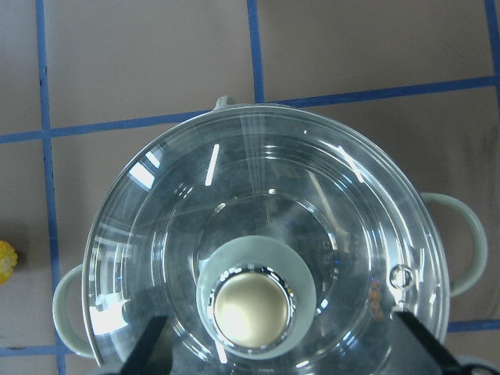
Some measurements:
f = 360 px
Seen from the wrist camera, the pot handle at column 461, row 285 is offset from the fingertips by 12.8 centimetres right.
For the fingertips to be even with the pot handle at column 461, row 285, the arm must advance 8.1 centimetres.
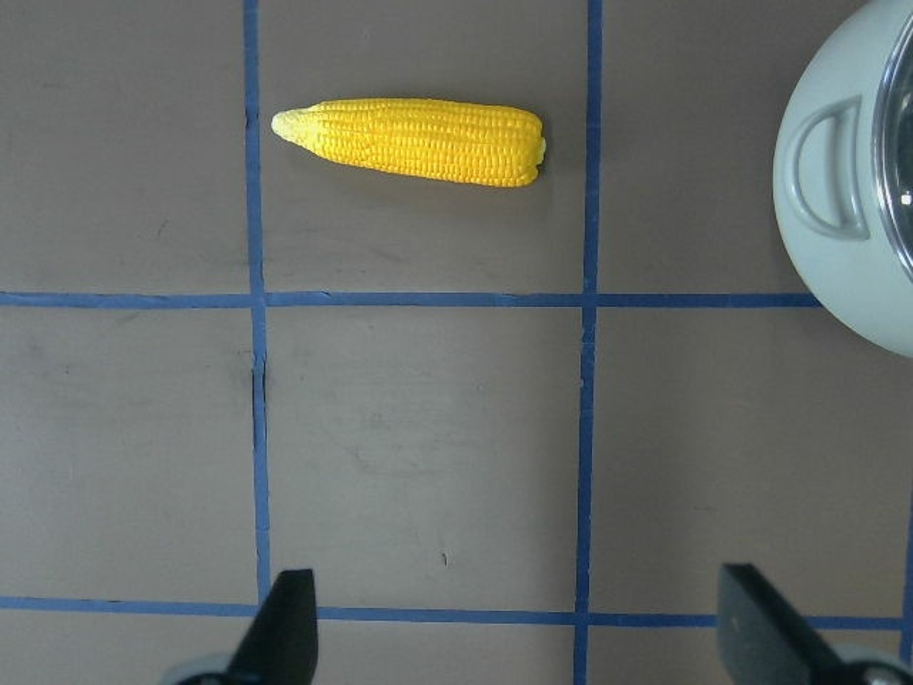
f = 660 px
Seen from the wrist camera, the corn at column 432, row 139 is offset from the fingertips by 3.0 centimetres left.
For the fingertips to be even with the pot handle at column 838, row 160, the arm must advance 19.4 centimetres.
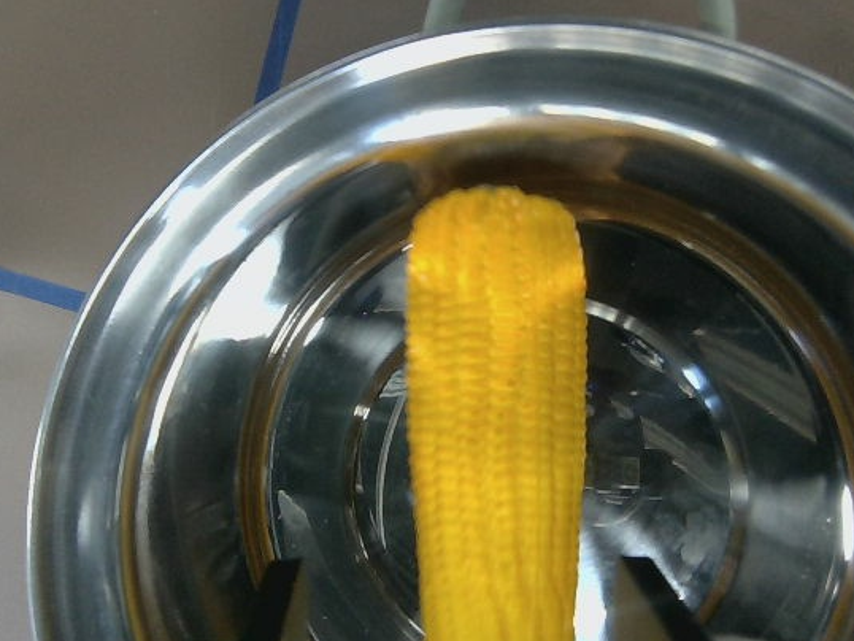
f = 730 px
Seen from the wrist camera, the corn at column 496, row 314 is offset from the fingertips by 0.9 centimetres right.
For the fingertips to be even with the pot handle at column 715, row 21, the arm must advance 1.6 centimetres.
